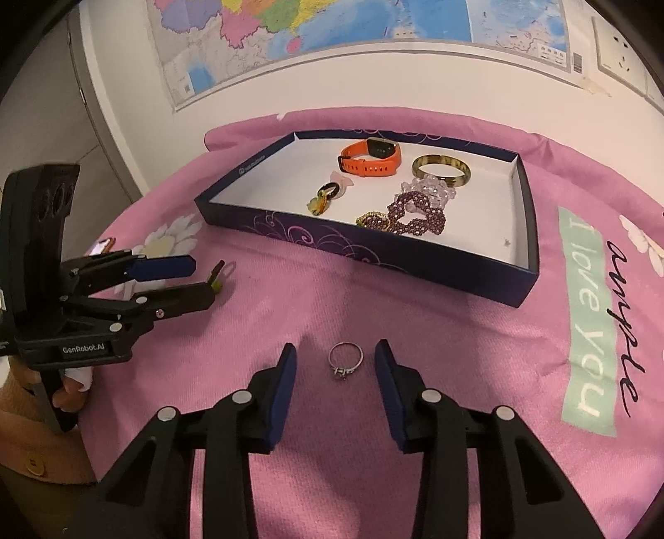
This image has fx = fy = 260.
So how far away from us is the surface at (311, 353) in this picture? I'd say 134 mm.
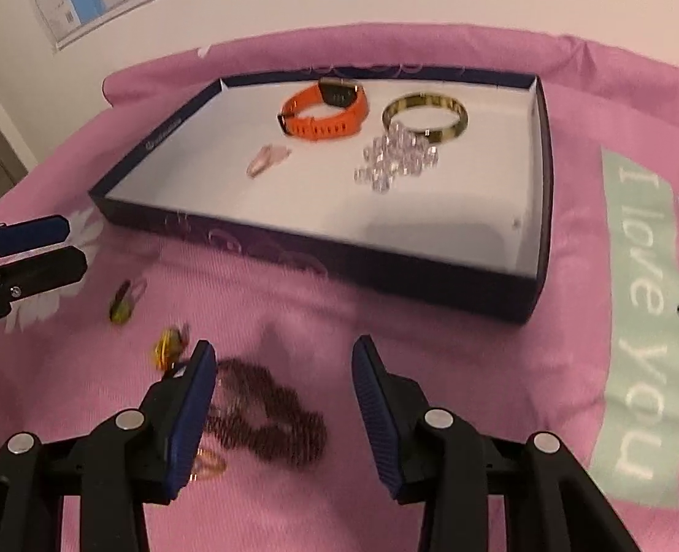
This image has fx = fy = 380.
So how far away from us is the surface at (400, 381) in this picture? I'd say 97 mm.
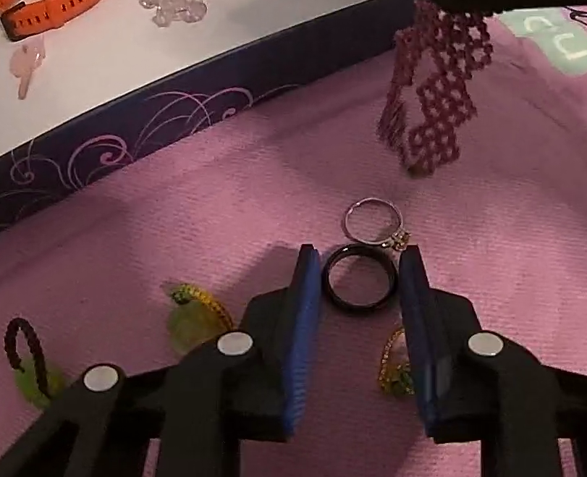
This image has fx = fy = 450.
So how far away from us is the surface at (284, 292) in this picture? I'd say 107 mm.
